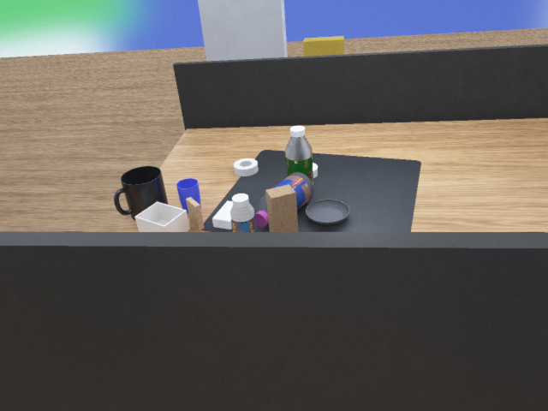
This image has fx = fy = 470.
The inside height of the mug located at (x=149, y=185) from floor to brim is 0.089 m.
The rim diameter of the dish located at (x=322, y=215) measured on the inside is 0.086 m.
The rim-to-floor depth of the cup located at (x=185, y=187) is 0.060 m.
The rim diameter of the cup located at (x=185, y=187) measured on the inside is 0.044 m.
